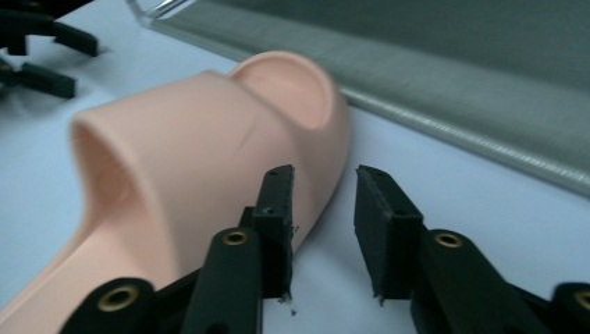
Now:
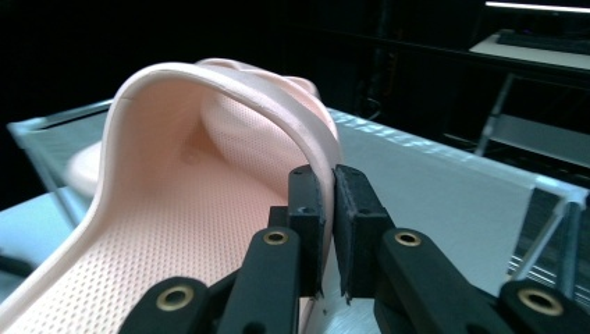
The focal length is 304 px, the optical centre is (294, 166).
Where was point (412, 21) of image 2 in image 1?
out of view
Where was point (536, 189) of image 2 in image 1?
out of view
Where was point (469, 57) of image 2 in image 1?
out of view
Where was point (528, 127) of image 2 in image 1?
out of view
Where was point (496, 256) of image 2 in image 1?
out of view
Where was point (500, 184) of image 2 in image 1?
out of view
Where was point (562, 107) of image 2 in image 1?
out of view
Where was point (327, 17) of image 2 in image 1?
out of view
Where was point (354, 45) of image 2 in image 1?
out of view
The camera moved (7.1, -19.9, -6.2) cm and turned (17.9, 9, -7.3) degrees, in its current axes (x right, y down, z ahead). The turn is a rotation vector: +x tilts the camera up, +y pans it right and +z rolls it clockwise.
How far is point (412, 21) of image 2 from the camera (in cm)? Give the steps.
Match in image 1: out of view, so can't triangulate
Depth by eye ≈ 172.6 cm
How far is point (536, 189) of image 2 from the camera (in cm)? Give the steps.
Match in image 1: out of view, so can't triangulate
Depth by eye ≈ 25.5 cm
